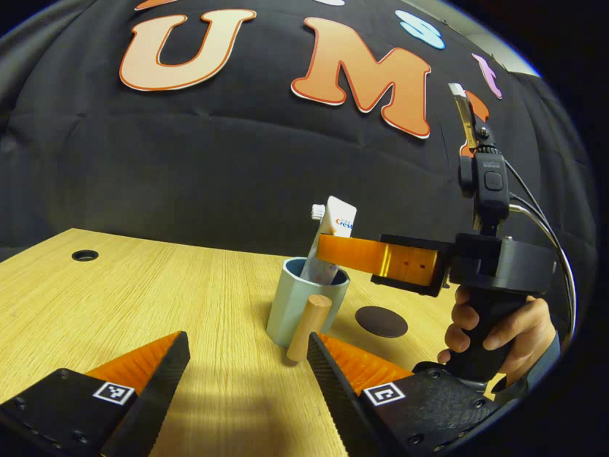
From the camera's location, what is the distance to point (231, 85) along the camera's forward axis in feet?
1.237

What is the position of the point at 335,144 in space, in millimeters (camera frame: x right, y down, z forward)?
(76, -208, 487)

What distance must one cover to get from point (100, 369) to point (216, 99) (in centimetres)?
50.2

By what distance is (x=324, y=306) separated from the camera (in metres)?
0.191

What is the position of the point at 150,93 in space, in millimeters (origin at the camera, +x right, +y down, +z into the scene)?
(-292, -330, 331)

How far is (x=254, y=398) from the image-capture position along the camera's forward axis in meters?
0.166

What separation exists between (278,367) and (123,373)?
0.192m

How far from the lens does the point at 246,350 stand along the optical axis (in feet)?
0.760

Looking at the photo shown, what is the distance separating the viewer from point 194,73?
0.341 meters

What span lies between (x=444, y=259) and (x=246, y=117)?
43.9cm

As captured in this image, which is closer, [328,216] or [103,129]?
[328,216]

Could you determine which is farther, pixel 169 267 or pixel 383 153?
pixel 383 153

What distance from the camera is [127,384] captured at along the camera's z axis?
0.057 metres

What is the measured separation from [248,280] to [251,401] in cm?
26.5

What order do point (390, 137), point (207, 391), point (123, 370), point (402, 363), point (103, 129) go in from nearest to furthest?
point (123, 370) < point (207, 391) < point (402, 363) < point (103, 129) < point (390, 137)

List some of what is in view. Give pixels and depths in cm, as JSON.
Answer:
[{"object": "cup", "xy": [298, 302], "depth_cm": 23.7}, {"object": "desk", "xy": [127, 303], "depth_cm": 23.7}, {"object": "dark round coaster", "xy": [381, 322], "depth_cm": 35.9}]

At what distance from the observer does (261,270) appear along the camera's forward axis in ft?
1.496

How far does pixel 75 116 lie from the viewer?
278mm
